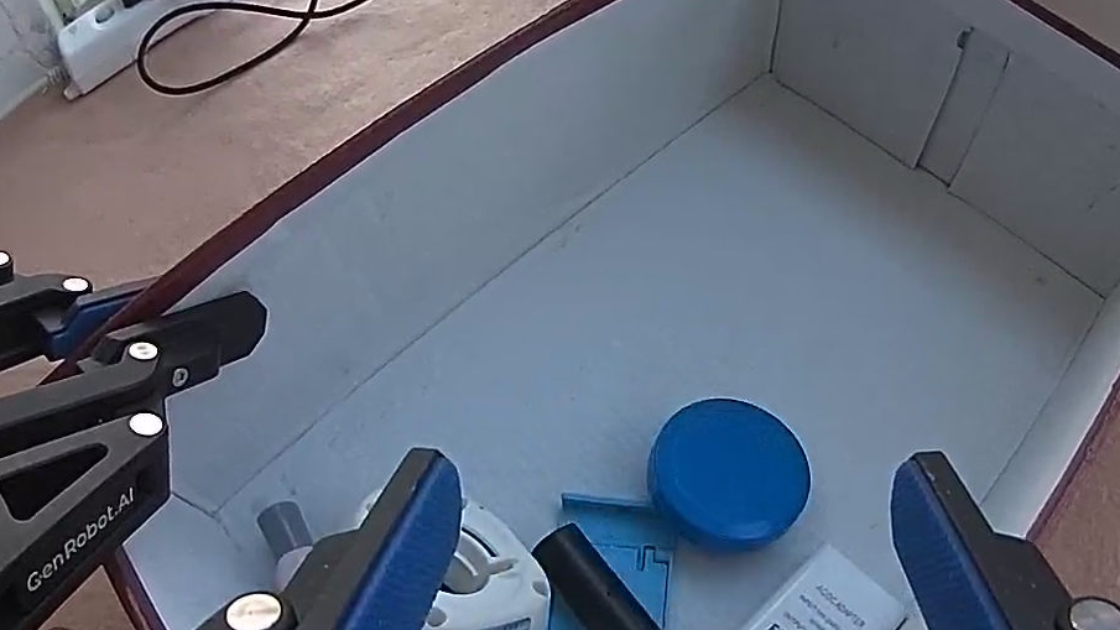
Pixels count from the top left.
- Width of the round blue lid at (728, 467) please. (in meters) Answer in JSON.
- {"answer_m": 0.050}
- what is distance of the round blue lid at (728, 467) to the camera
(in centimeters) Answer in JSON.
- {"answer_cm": 22.5}
